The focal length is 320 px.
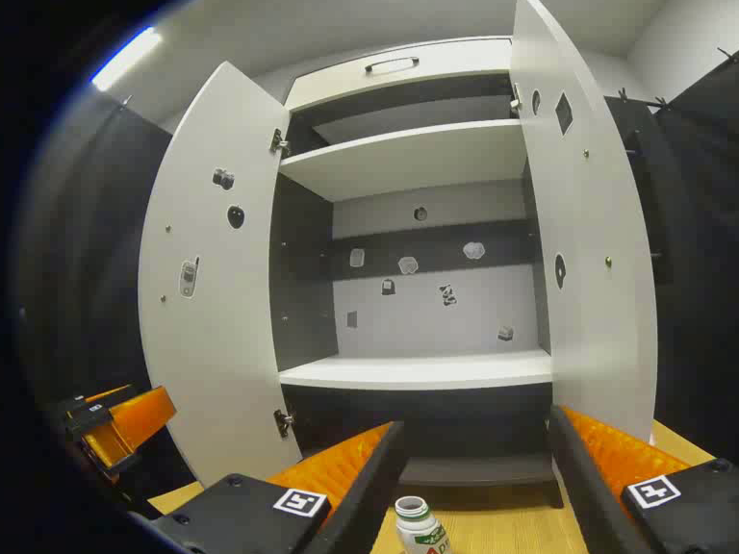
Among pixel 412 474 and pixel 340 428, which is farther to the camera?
pixel 340 428

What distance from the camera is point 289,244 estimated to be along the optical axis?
62.9cm

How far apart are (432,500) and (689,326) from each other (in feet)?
3.04

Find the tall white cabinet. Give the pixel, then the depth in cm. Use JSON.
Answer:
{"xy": [418, 164], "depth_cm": 58.2}

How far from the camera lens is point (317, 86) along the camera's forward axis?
55.6 cm

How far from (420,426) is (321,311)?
0.40 m

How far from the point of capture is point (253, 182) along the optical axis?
0.50 meters

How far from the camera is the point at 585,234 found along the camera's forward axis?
213 mm

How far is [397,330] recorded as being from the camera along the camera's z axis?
2.494 ft

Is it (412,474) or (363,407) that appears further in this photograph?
(363,407)

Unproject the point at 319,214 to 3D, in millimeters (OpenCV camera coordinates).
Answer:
(-131, -176, 757)

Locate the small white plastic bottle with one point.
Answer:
(424,536)

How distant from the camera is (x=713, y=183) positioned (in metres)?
0.45

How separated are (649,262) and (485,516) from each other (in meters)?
0.59

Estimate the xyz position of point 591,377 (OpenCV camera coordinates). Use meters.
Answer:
(0.195, 0.107, 0.211)

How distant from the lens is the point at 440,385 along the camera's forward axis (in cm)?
43.3

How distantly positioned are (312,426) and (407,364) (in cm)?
27.7

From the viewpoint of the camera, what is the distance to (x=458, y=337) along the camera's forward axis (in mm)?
703

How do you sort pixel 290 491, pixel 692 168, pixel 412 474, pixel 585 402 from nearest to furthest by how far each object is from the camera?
1. pixel 290 491
2. pixel 585 402
3. pixel 412 474
4. pixel 692 168
